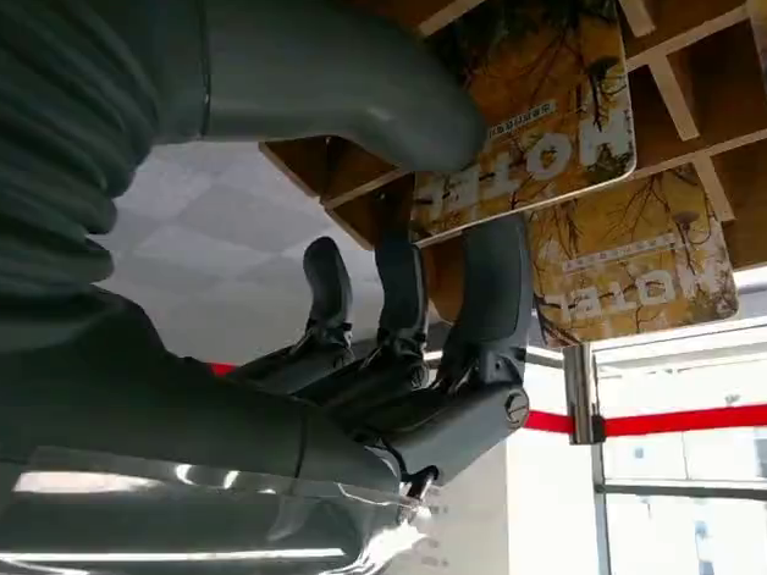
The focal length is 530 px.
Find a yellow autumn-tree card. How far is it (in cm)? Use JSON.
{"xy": [628, 249], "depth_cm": 12.2}
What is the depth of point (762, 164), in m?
0.11
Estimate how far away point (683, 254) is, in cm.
11.5
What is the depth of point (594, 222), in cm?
12.5
